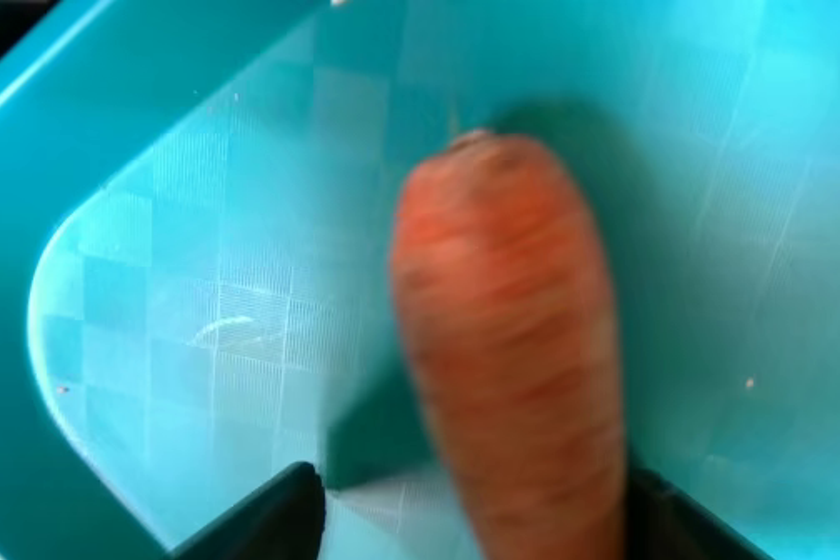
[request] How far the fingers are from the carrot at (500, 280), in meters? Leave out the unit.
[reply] 0.043
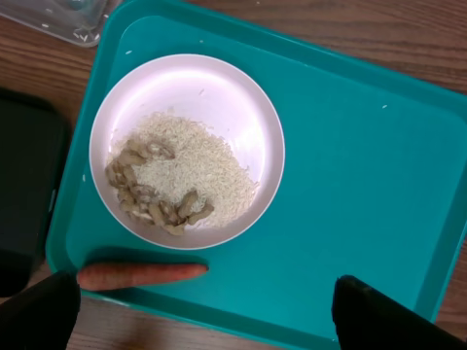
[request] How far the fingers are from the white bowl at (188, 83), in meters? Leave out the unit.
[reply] 0.247
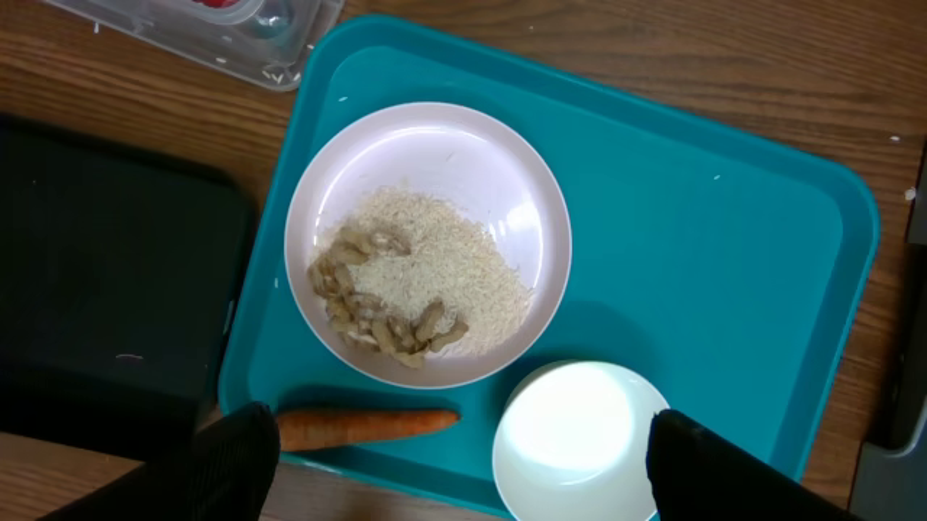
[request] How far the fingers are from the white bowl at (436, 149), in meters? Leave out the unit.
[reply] 0.246
